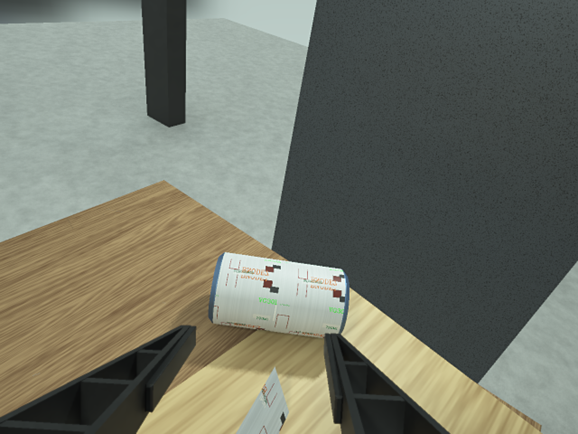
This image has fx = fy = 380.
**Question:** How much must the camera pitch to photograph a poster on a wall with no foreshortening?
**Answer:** 35°

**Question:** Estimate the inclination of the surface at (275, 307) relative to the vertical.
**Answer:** 28°

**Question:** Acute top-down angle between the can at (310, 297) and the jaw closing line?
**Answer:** 1°

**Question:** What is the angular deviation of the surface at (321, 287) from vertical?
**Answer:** 68°

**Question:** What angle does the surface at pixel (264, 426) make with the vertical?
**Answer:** 24°

